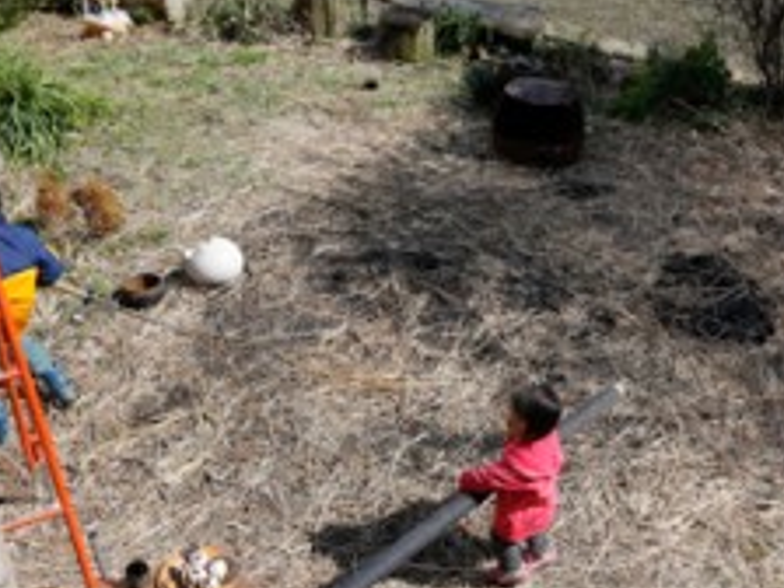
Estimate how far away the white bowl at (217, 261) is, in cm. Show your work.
Edges: (181, 262), (245, 261)
True size ≈ 33.7 cm
Size in the image = √((245 - 181)² + (262 - 261)²) = 64 px
Focal length ≈ 1010 px
Distance = focal length · true size / size in the image = 1010 · 33.7 / 64 = 531.8 cm
